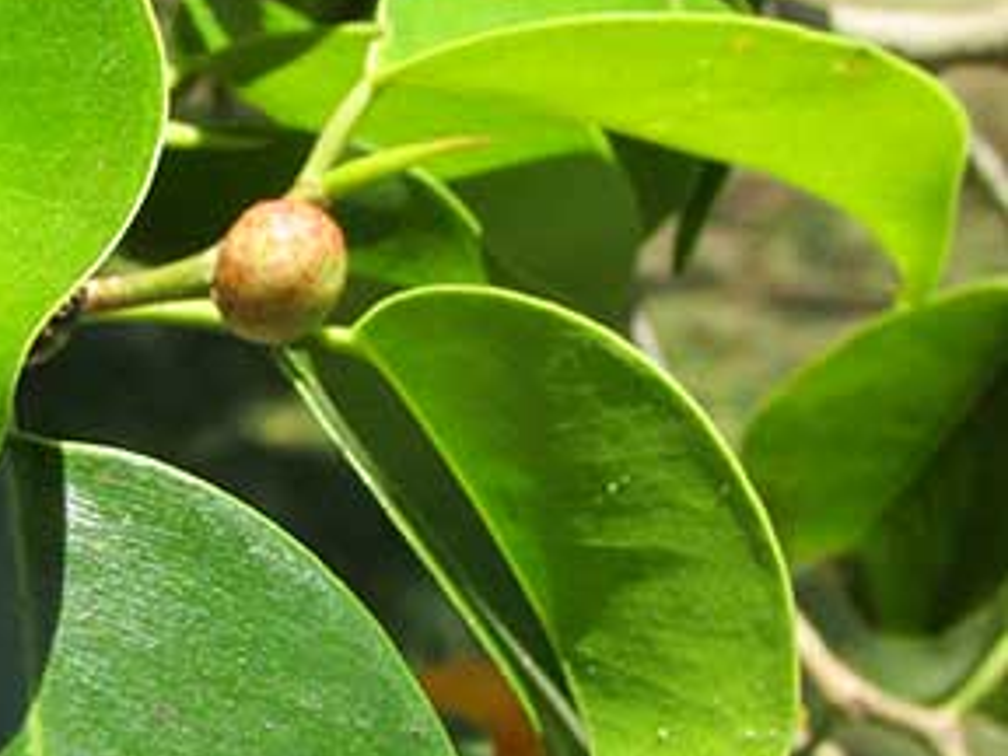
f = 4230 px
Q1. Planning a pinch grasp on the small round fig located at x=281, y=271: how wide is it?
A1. 0.9 centimeters

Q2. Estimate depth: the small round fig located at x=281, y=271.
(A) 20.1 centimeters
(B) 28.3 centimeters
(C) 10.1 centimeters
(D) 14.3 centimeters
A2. B

